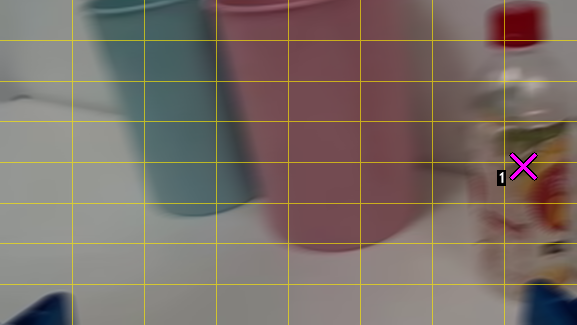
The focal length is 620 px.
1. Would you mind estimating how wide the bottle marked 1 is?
6.2 centimetres
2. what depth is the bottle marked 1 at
39.3 centimetres
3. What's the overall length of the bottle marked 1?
21.0 centimetres
